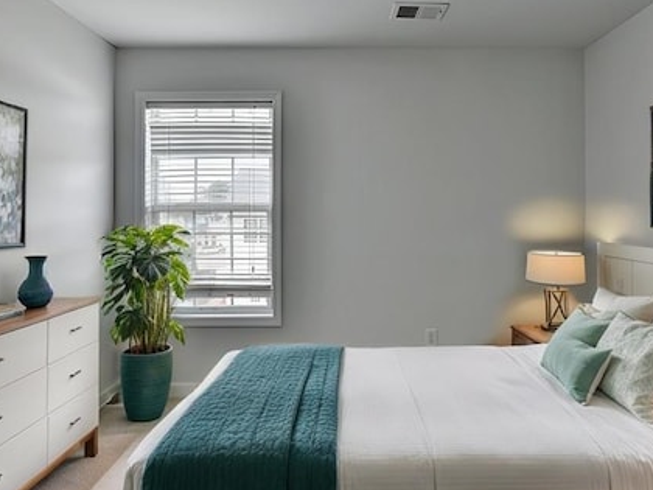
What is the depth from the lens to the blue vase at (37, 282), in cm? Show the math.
Edges: (34, 254), (34, 309)
Actual span across the view ≈ 28.7 cm
Span in pixels = 309 − 254 = 55 px
Focal length ≈ 510 px
Distance = focal length × actual span / span in pixels = 510 × 28.7 / 55 = 266.1 cm
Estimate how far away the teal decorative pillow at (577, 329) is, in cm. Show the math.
Edges: (550, 341), (610, 317)
Actual span across the view ≈ 31.9 cm
Span in pixels = √((610 − 550)² + (341 − 317)²) = 65 px
Distance = focal length × actual span / span in pixels = 510 × 31.9 / 65 = 250.3 cm
